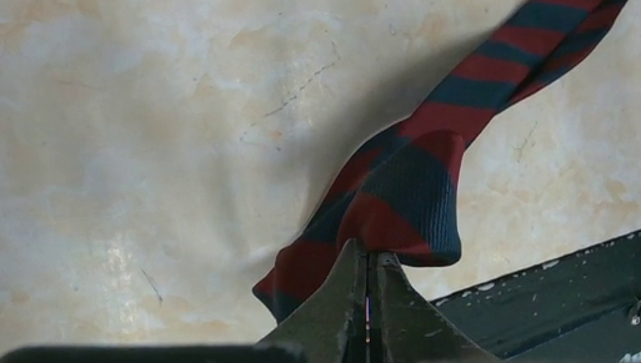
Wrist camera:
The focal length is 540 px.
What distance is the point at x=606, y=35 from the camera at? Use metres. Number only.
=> 0.386
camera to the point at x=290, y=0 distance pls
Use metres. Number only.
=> 0.287
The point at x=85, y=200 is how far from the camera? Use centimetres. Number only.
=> 26.5
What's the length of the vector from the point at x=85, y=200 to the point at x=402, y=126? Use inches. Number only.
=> 6.9
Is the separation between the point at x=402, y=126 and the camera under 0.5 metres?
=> Yes.
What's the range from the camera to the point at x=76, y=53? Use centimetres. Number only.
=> 25.2
